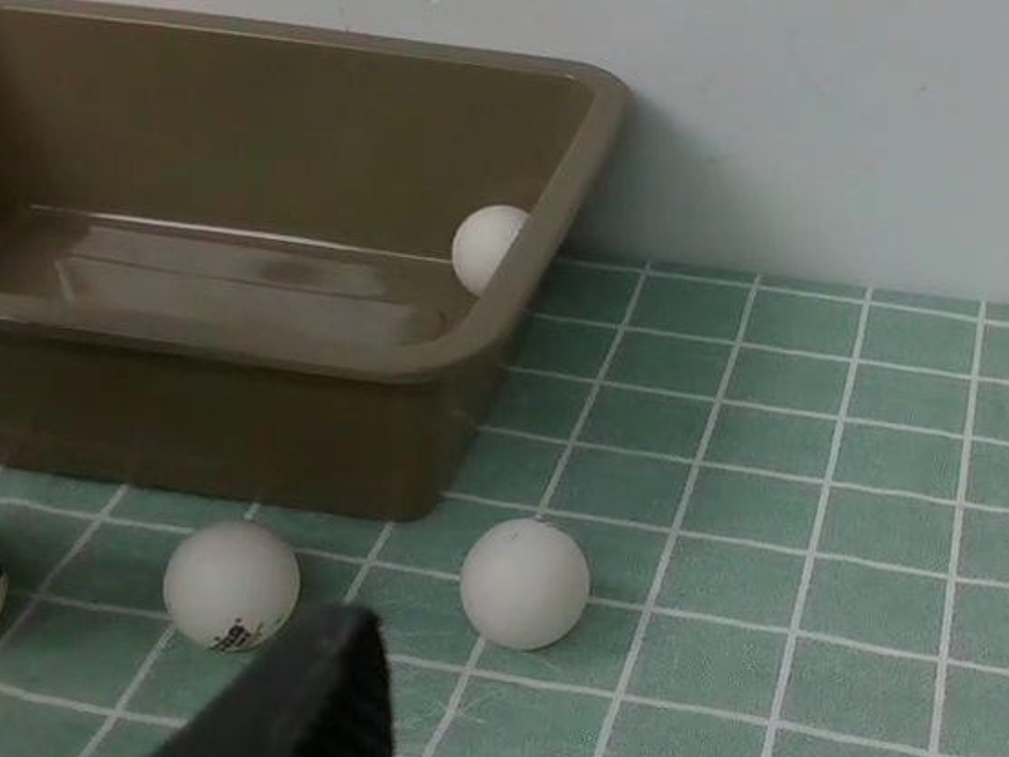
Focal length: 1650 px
Q: Could you tell me whether the white ball at [520, 570] would fit into a gap 0.06 meters wide? Yes or no?
A: yes
